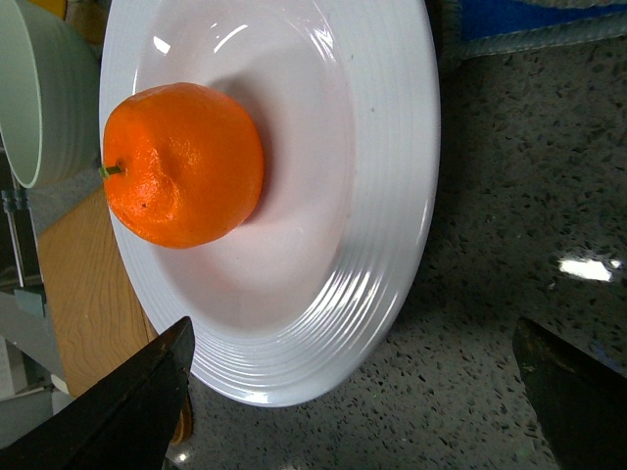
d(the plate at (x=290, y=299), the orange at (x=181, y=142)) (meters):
0.077
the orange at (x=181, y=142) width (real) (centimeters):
6.4
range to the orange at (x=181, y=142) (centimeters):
15.0
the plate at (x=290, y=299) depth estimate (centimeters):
16.8
